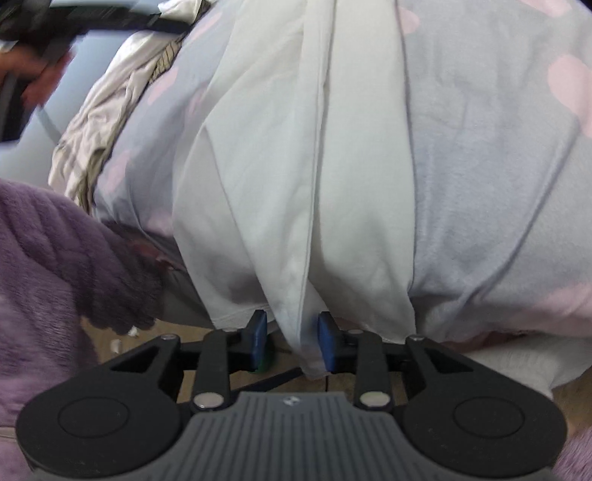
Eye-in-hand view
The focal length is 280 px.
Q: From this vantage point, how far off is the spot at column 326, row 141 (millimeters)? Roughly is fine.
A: about 133 millimeters
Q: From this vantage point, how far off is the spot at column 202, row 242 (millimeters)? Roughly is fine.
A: about 177 millimeters
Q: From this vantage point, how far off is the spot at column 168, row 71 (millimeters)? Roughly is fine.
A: about 362 millimeters
